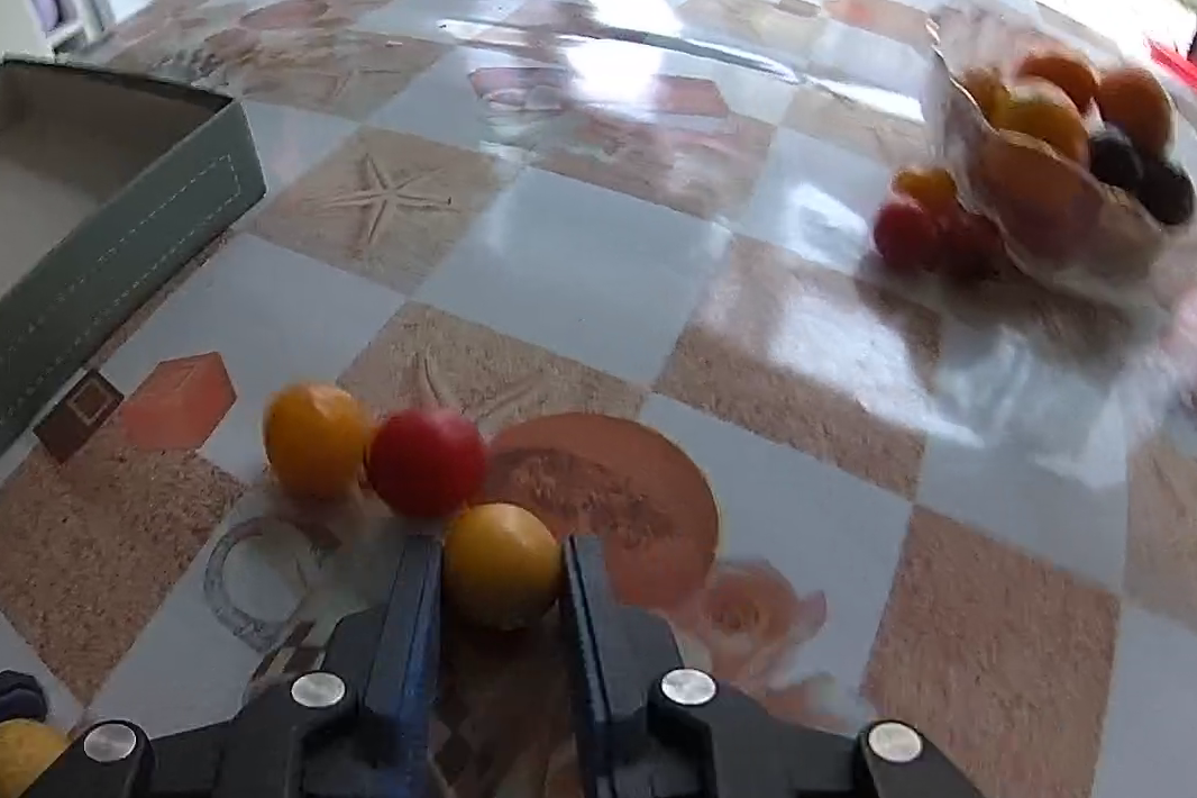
Operator: Tell me the width of the red tomato seen at (423, 462) in the real world.
Robot: 2.4 centimetres.
Operator: What's the camera's distance to the red tomato seen at (423, 462)?
Robot: 13.0 centimetres.
